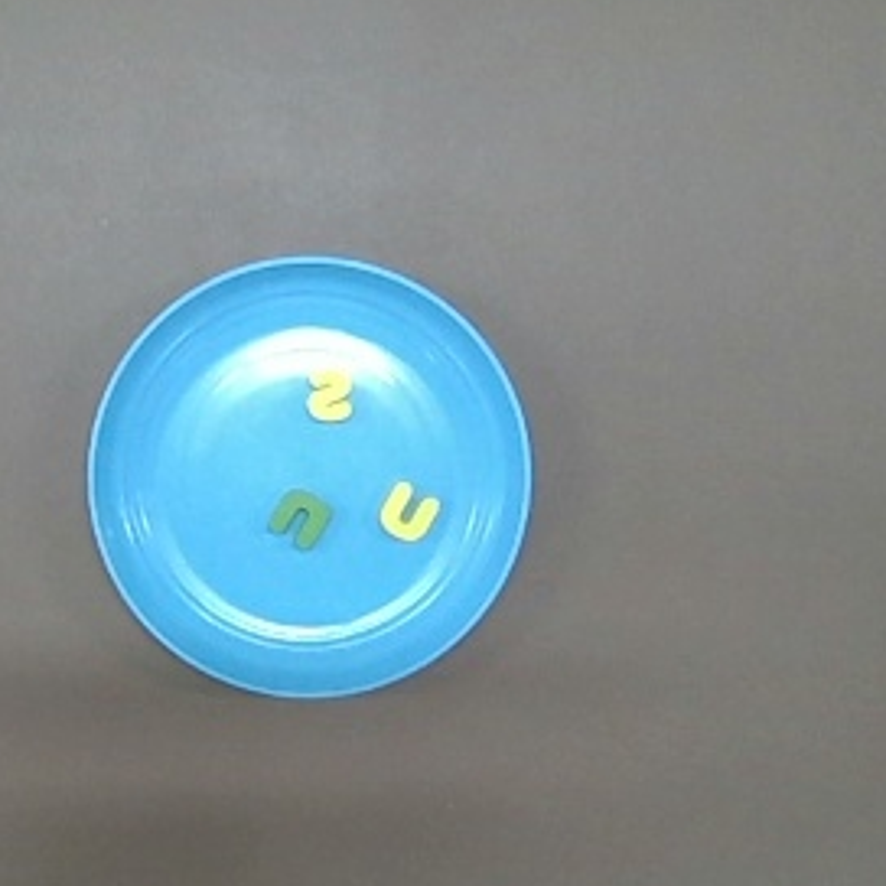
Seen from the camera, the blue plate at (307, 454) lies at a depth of 0.582 m.
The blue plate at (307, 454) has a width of 0.197 m.
